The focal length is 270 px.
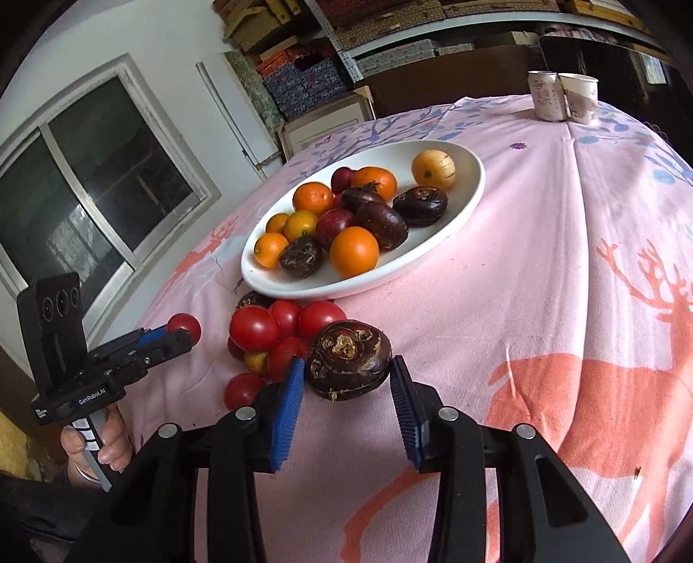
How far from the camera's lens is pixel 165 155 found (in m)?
1.114

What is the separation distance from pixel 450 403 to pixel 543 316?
0.072 m

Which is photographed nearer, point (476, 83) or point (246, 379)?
point (246, 379)

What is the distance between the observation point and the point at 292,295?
17.8 centimetres

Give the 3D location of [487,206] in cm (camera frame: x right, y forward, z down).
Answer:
(12.4, 20.8, -6.8)

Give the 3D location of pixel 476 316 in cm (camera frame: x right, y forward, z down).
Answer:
(7.6, 14.2, 1.9)

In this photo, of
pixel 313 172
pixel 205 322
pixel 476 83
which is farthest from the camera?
pixel 476 83

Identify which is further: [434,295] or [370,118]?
[370,118]

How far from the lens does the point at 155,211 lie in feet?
3.746

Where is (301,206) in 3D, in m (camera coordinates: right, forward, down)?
(-0.049, 0.280, -0.082)

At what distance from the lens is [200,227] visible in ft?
4.104

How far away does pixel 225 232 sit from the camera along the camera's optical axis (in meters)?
0.482

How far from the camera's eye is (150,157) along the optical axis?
3.486 feet

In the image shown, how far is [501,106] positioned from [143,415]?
0.765 m

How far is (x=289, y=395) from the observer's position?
9.1cm

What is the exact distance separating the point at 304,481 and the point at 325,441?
0.026 meters

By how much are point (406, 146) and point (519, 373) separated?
0.293 metres

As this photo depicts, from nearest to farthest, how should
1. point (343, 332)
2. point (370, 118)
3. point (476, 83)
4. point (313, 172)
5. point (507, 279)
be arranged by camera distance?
point (343, 332)
point (507, 279)
point (313, 172)
point (476, 83)
point (370, 118)

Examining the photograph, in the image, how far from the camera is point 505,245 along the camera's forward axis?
0.170 metres

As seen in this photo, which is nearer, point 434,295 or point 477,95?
point 434,295

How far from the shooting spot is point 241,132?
1.344 metres

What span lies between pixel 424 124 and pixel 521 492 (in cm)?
58.8

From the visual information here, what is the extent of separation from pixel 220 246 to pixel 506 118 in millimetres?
566
